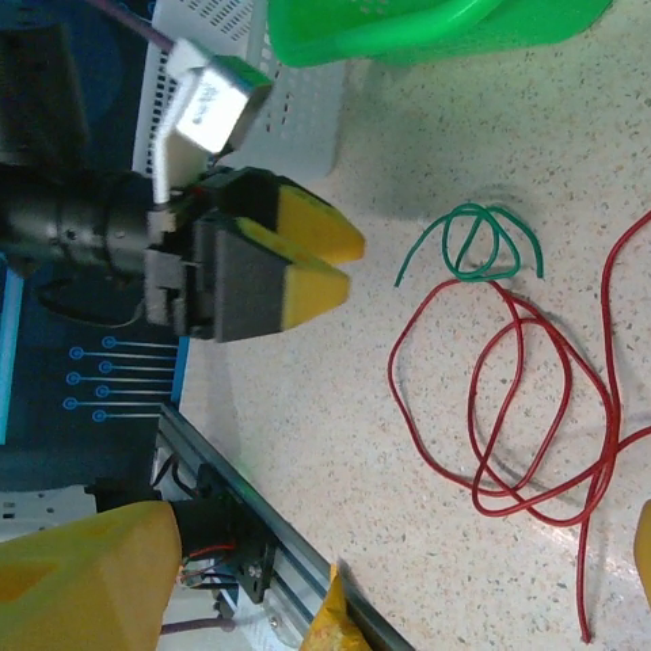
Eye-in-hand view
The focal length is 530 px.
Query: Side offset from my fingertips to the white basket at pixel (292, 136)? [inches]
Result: 3.5 left
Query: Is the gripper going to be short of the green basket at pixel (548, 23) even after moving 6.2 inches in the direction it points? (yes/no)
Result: yes
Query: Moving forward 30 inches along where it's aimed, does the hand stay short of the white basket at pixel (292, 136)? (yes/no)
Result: no
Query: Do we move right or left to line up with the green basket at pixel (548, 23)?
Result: right
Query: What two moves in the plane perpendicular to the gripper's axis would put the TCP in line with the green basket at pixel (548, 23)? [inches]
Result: 2.9 right / 3.7 up
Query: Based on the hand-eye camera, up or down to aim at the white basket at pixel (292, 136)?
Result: up
